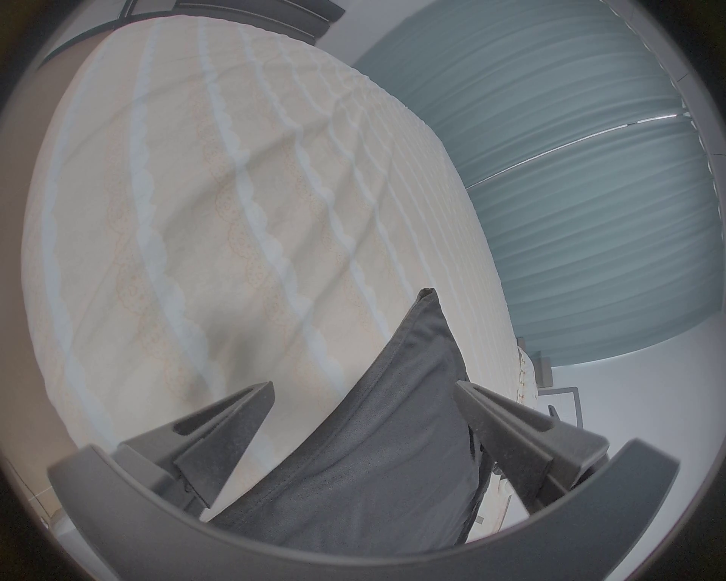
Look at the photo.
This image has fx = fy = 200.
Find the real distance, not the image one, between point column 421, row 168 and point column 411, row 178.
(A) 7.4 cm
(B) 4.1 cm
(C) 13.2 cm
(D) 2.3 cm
(C) 13.2 cm

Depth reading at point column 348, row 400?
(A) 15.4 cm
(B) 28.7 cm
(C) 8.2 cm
(A) 15.4 cm

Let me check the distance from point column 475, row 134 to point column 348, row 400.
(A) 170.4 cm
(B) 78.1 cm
(A) 170.4 cm

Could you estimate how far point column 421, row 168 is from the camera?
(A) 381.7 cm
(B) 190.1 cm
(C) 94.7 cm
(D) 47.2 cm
(D) 47.2 cm

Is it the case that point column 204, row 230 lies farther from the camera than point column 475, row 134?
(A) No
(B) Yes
(A) No

